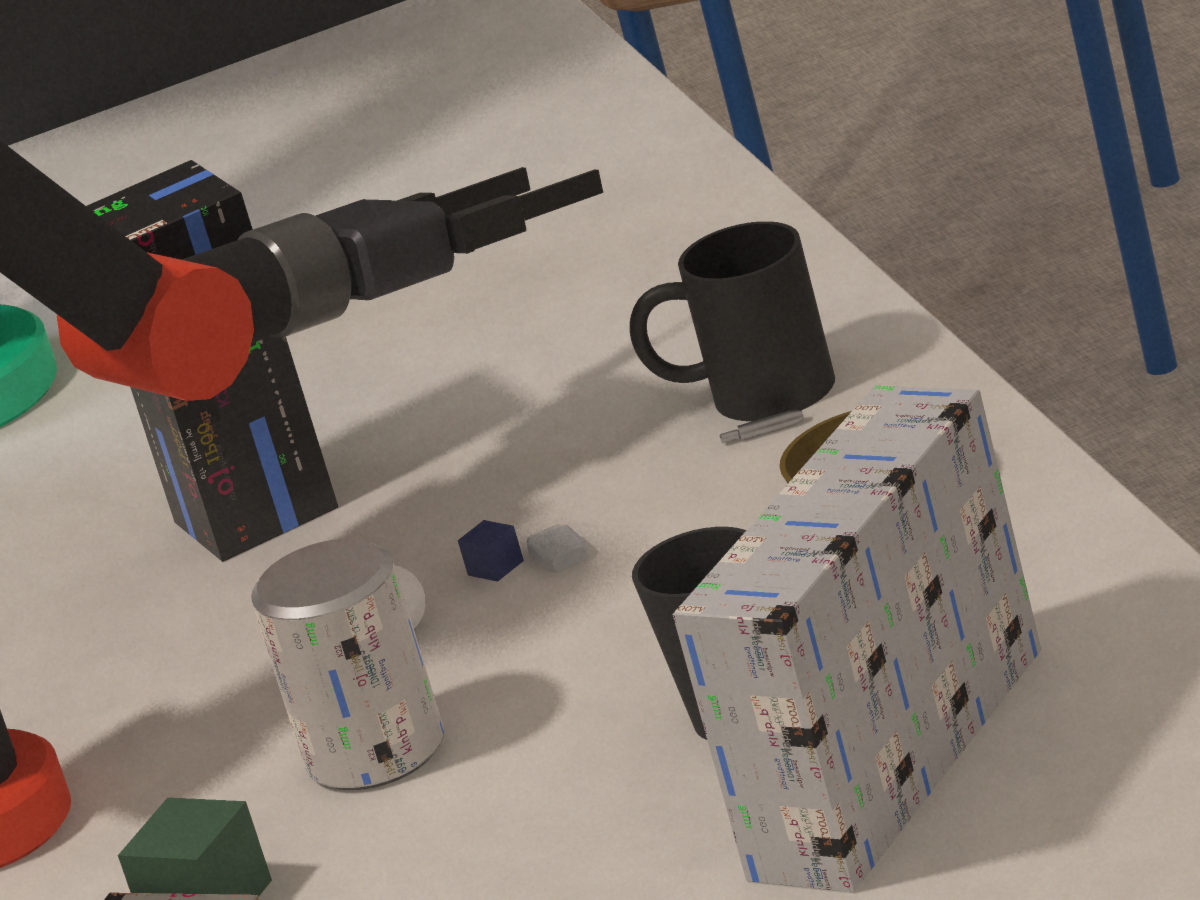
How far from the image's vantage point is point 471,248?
2659 mm

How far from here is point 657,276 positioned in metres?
2.930

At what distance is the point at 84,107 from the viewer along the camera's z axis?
3380mm

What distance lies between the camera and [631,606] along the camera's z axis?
8.466ft

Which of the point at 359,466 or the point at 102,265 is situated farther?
the point at 359,466

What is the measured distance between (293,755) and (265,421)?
10.38 inches

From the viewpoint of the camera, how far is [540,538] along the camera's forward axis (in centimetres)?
264.8

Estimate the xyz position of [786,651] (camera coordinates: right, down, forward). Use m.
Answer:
(0.085, 0.092, 2.226)

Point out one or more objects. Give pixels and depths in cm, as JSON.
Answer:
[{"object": "can", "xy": [348, 664], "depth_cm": 244.3}, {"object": "cube", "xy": [490, 550], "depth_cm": 263.3}]

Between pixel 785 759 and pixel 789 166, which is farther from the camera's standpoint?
pixel 789 166

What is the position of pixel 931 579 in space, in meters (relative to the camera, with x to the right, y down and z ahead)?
(0.159, 0.062, 2.336)

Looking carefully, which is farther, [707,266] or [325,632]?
[707,266]

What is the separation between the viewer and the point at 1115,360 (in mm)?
4351

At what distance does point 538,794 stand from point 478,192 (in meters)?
0.457

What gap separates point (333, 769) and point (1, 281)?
2.578 ft

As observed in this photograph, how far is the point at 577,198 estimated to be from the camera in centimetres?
271.9

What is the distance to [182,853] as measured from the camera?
7.789ft

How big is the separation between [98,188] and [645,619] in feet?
2.726
